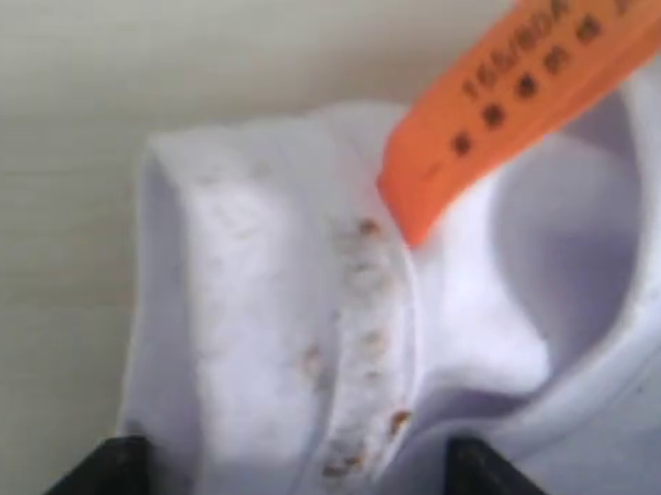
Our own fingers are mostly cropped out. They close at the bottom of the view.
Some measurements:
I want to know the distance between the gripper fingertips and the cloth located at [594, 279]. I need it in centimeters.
roughly 5.9 centimeters
